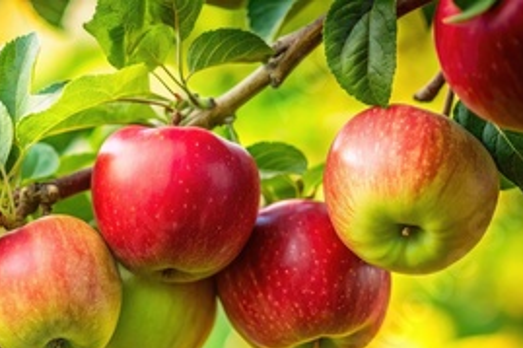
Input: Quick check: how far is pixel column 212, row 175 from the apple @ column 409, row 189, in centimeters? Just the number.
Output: 8.2
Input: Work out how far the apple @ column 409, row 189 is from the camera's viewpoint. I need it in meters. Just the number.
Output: 0.695
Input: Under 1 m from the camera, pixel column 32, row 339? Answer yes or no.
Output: yes
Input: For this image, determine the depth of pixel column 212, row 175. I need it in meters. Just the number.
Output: 0.722
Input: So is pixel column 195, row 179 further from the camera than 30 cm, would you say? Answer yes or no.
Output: yes
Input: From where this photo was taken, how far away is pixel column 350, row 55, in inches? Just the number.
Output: 27.5
